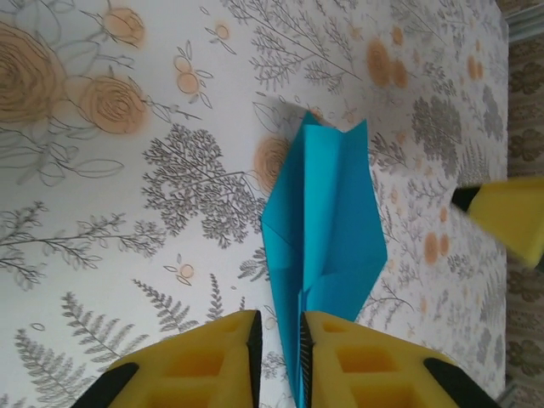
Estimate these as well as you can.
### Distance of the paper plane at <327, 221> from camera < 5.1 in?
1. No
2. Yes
1. No

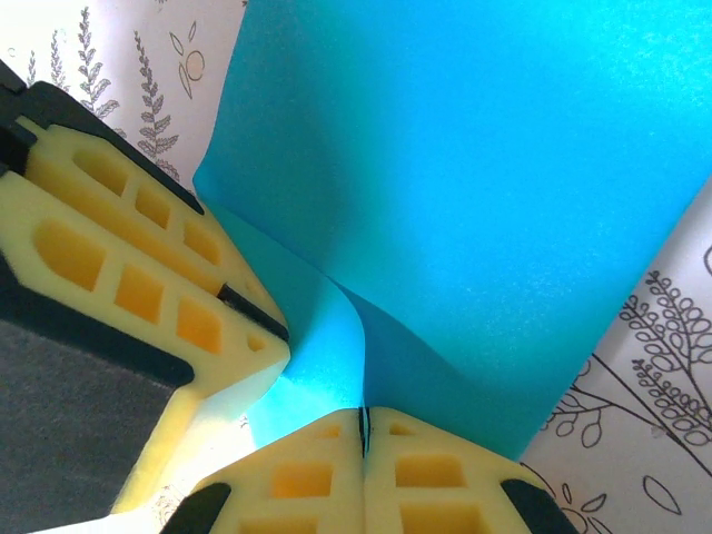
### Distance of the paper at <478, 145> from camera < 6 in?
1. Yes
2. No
1. Yes

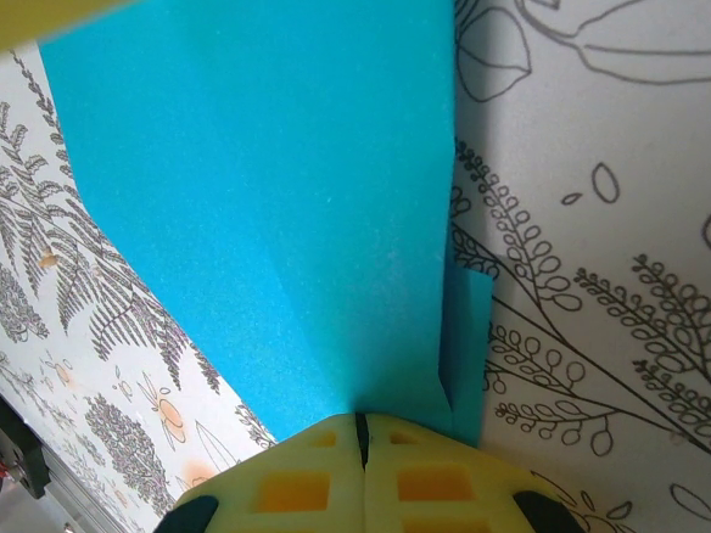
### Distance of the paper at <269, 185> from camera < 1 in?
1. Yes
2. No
2. No

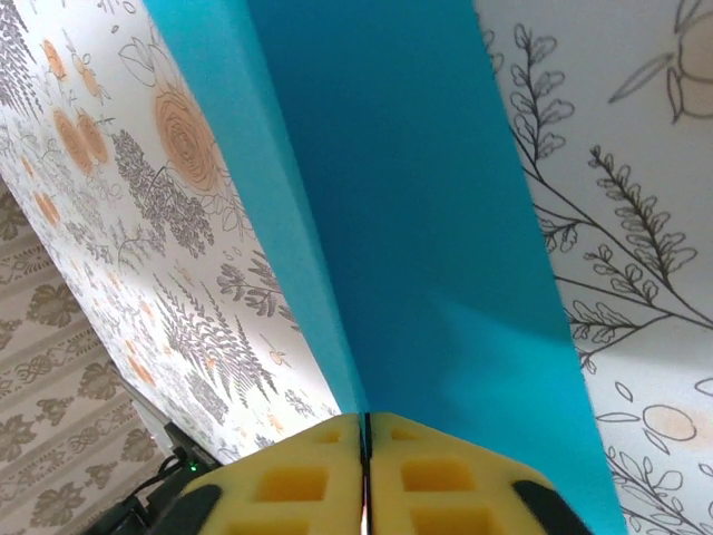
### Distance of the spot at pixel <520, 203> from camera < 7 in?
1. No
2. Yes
2. Yes

